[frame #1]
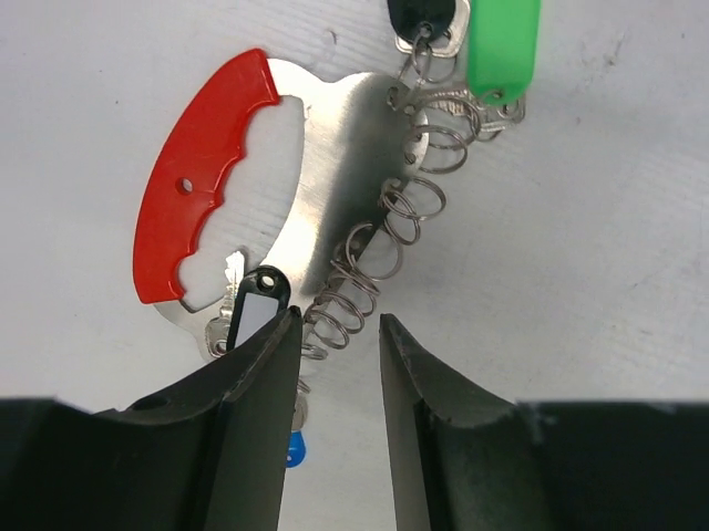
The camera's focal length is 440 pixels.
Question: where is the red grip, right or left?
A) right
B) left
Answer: B

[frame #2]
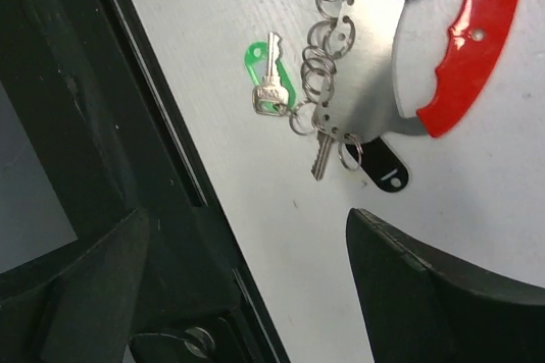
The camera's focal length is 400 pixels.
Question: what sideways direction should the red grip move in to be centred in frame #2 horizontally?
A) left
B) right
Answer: A

